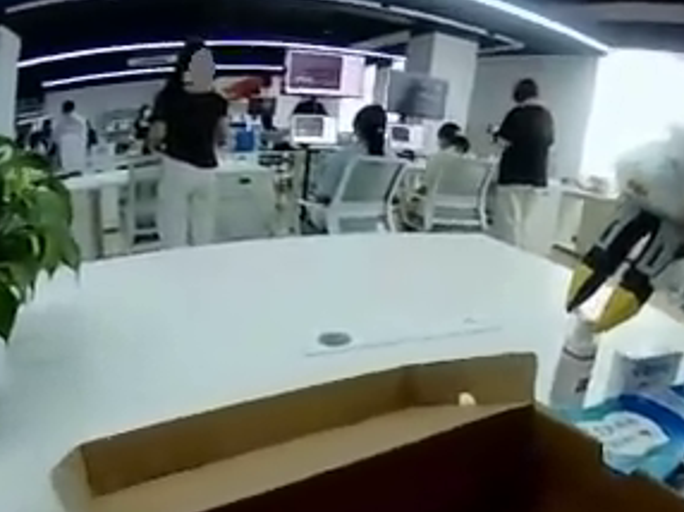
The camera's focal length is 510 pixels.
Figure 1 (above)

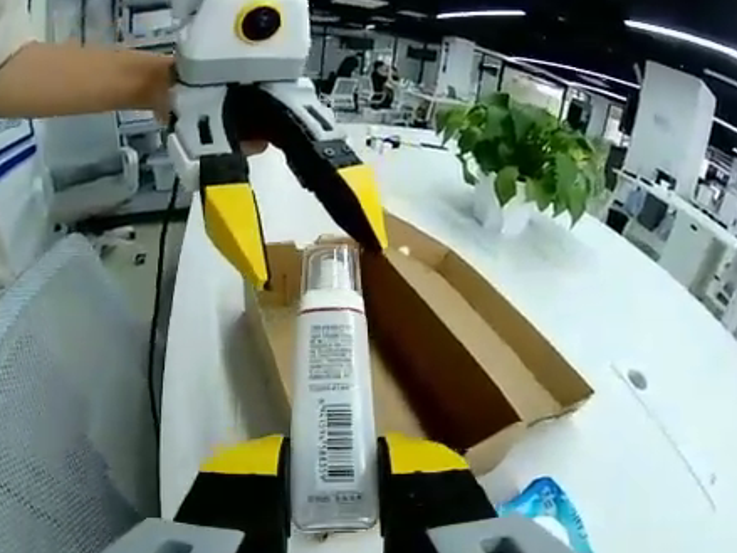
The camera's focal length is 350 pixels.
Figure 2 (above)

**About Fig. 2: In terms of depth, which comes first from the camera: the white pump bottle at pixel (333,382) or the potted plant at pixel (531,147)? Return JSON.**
{"value": "white pump bottle"}

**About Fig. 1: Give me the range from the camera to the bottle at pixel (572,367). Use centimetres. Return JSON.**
{"value_cm": 42}

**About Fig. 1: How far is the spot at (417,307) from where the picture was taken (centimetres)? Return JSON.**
{"value_cm": 75}

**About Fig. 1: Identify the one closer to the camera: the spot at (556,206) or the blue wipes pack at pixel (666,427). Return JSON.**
{"value": "blue wipes pack at pixel (666,427)"}

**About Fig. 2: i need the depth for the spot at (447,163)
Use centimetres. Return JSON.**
{"value_cm": 119}

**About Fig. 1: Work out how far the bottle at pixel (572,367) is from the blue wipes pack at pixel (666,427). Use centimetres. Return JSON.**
{"value_cm": 11}

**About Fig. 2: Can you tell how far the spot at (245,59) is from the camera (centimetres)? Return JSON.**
{"value_cm": 17}

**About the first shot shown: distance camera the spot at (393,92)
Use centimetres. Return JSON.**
{"value_cm": 368}

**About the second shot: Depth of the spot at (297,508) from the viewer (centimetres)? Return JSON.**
{"value_cm": 9}

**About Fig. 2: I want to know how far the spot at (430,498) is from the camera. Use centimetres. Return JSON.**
{"value_cm": 7}

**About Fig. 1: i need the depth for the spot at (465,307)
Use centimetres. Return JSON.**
{"value_cm": 76}

